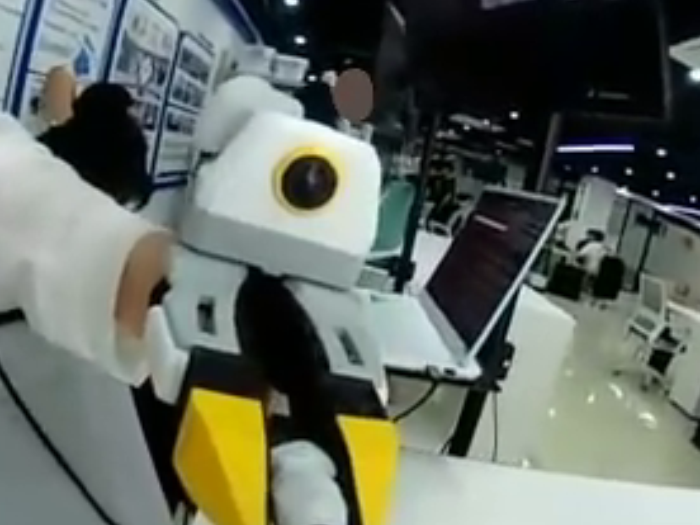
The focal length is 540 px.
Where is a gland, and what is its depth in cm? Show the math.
Position in the image: (300, 478)
Opposite edges: (272, 502), (346, 502)
Span in pixels = 346 - 272 = 74 px
Actual span ~ 2.0 cm
Depth = focal length * actual span / span in pixels = 540 * 2.0 / 74 = 14.6 cm
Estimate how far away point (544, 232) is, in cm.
60.9
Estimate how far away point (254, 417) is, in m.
0.160
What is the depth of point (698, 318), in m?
3.648
